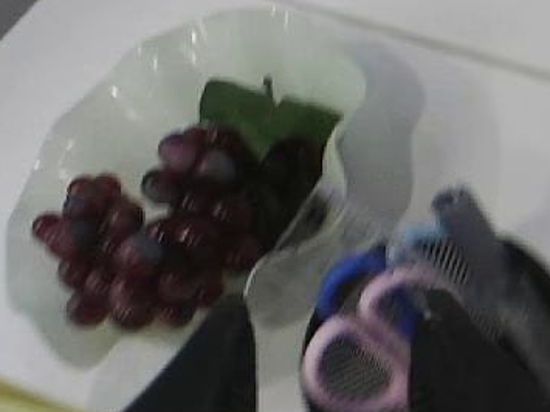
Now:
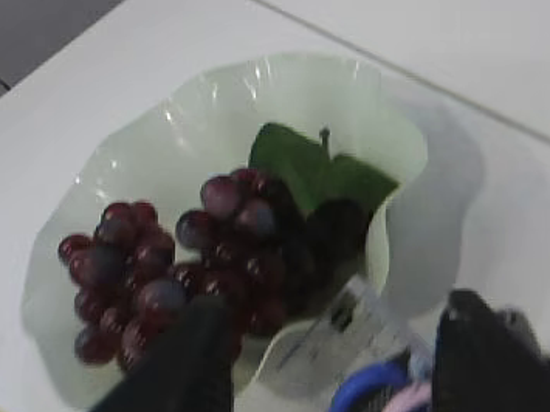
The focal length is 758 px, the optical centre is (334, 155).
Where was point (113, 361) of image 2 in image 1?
[106, 319]
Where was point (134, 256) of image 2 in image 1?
[105, 222]
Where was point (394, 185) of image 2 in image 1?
[338, 117]
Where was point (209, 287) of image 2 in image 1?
[182, 236]
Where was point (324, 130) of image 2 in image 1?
[267, 79]
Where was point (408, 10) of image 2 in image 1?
out of view
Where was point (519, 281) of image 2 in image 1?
[467, 185]
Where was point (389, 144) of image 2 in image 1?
[329, 81]
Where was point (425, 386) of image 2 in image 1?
[389, 272]
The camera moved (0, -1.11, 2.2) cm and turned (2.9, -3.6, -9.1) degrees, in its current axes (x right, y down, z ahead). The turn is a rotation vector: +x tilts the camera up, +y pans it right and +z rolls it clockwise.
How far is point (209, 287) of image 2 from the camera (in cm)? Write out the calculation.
Match in image 1: (182, 236)
Lens distortion: small
With the camera's turn undone = (182, 236) rotated by (-2.9, 3.6, 9.1) degrees = (216, 253)
Parallax in y = 253 - 287 = -34 px
Pixels from centre = 253 - 155 = 98 px
Depth = (focal length * move down - pixels from centre * move ahead) / parallax = (758 * (-1.11) - 98 * 2.2) / (-34) = (-841.38 - 215.6) / (-34) = -1056.98 / (-34) = 31.1 cm
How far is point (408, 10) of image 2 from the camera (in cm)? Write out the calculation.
Match in image 1: out of view, so can't triangulate
Estimated depth ~ 51.5 cm
